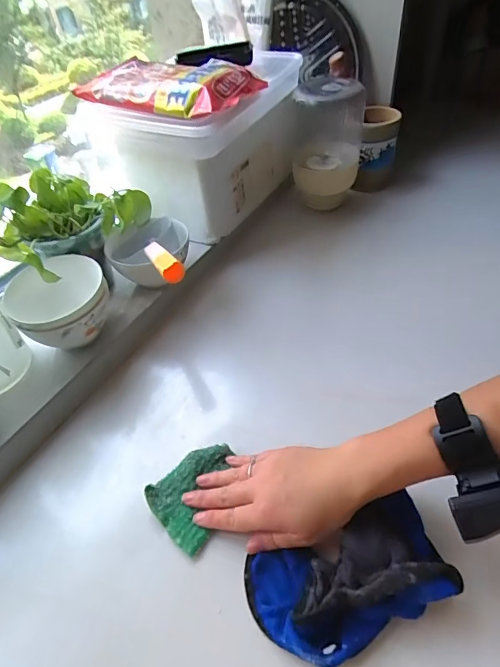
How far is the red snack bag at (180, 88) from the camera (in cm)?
53.7
